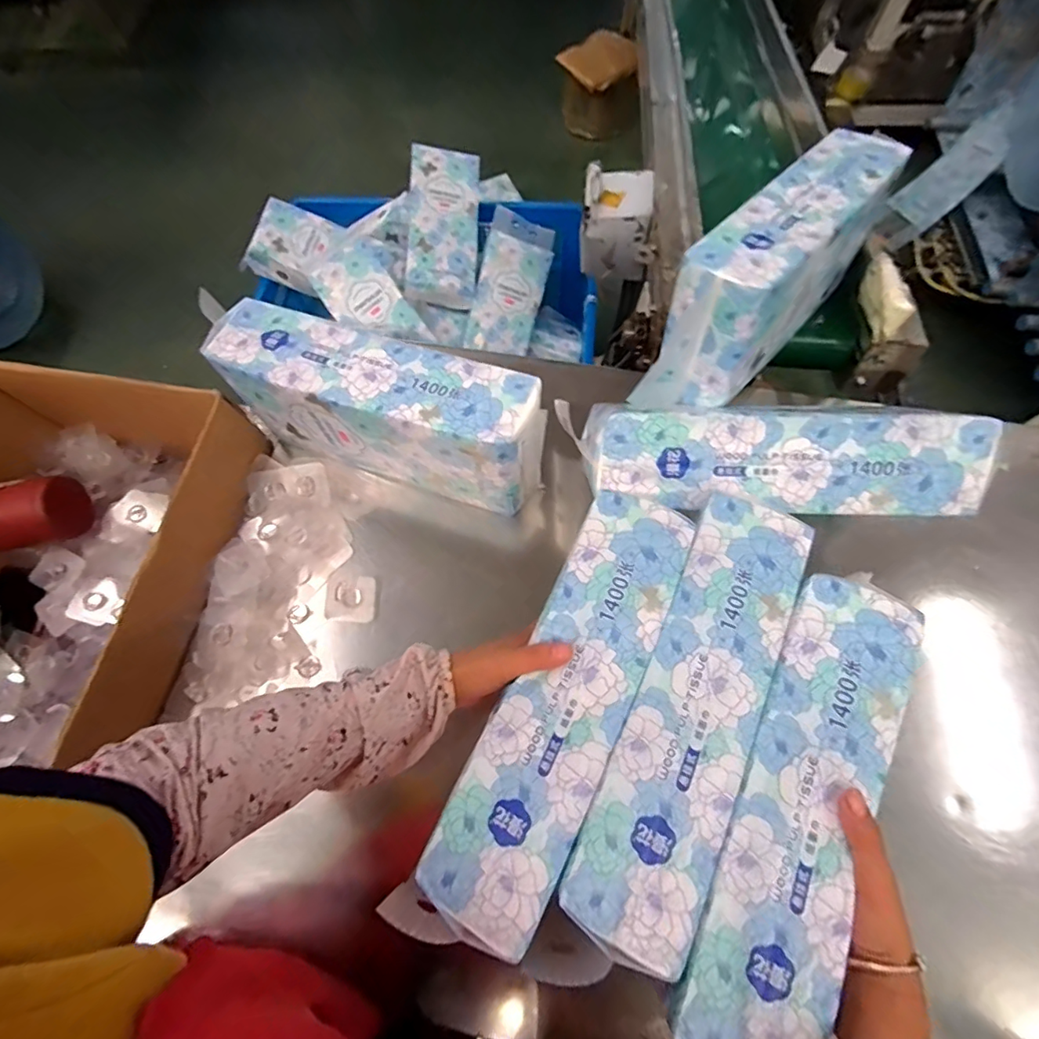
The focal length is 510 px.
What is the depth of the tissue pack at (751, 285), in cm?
55.2
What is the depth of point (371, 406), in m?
0.53
